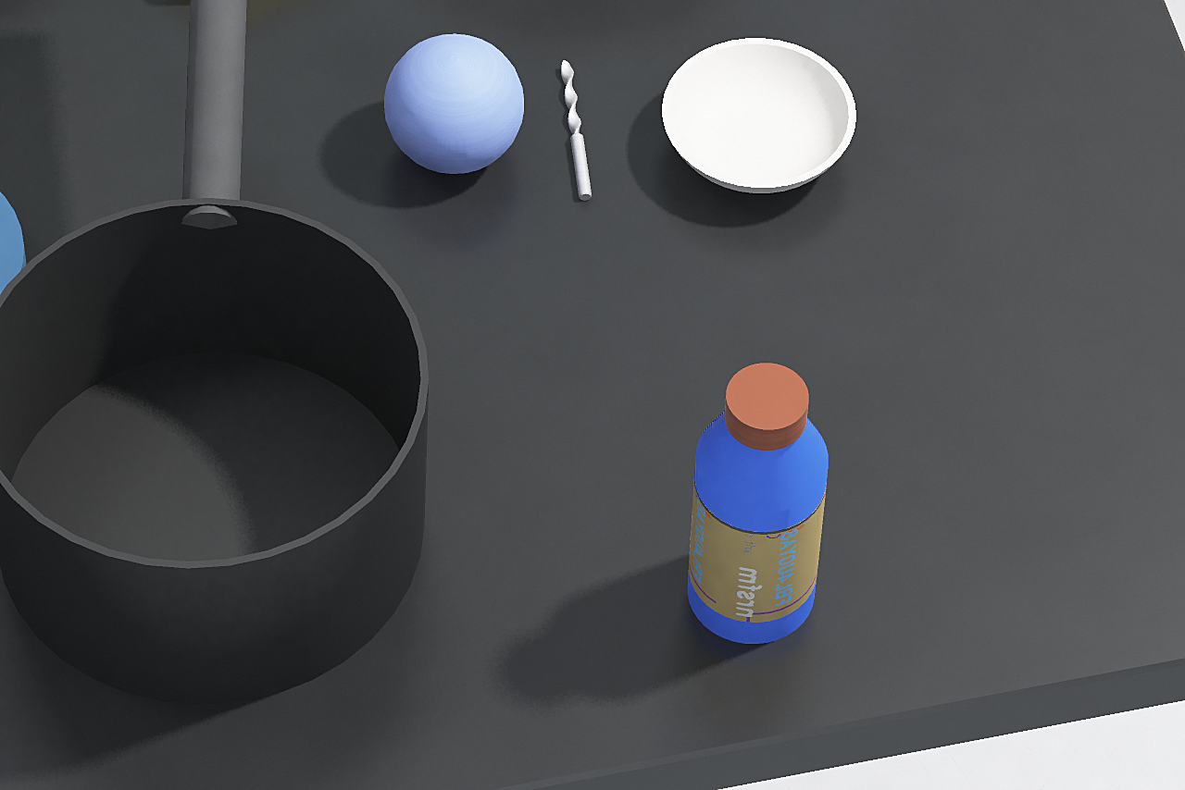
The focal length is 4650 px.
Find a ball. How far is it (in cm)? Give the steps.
Pixel: (454, 104)
Endpoints: (384, 104), (523, 104)
Apparent span = 523 - 384 = 139 px
Real span ~ 5.6 cm
Depth = focal length * real span / apparent span = 4650 * 5.6 / 139 = 187.3 cm
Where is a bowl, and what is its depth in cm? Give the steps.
Pixel: (758, 115)
Endpoints: (663, 115), (855, 115)
Apparent span = 855 - 663 = 192 px
Real span ~ 7.8 cm
Depth = focal length * real span / apparent span = 4650 * 7.8 / 192 = 188.9 cm
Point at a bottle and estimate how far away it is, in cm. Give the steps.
Pixel: (757, 509)
Endpoints: (694, 497), (823, 509)
Apparent span = sqrt((823 - 694)**2 + (509 - 497)**2) = 130 px
Real span ~ 4.8 cm
Depth = focal length * real span / apparent span = 4650 * 4.8 / 130 = 171.7 cm
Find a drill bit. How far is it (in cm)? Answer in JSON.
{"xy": [576, 136], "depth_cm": 190.5}
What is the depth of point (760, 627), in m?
1.76
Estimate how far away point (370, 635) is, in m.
1.76
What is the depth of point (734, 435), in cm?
168.2
